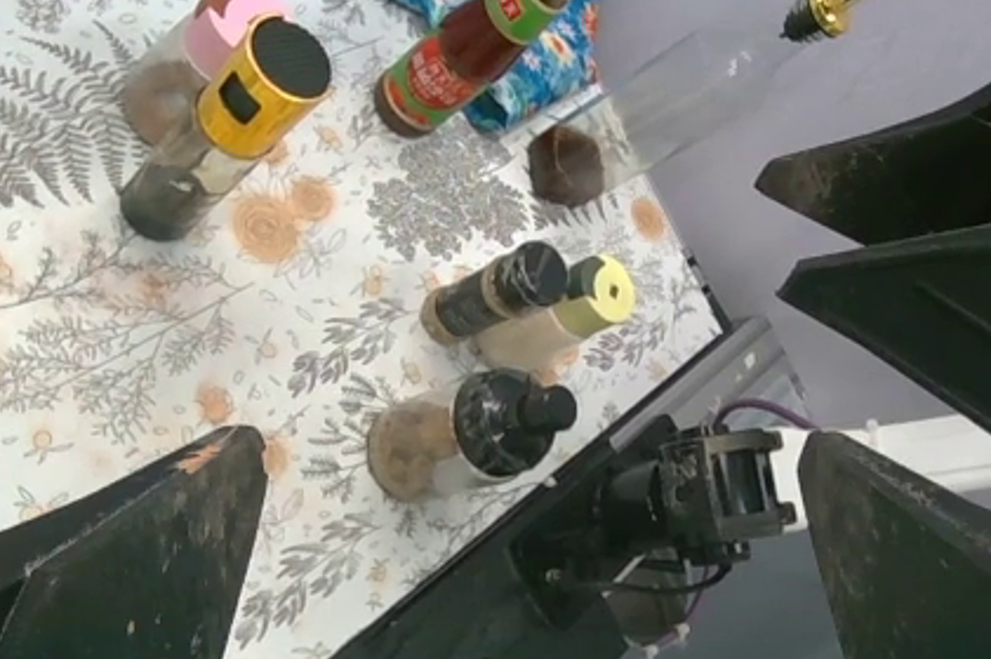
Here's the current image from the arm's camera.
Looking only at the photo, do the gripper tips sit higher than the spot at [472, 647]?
Yes

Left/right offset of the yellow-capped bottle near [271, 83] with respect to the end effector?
Left 11.2 centimeters

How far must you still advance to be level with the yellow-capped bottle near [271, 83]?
24.7 centimeters

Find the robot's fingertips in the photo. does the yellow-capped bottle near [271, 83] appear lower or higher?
Higher

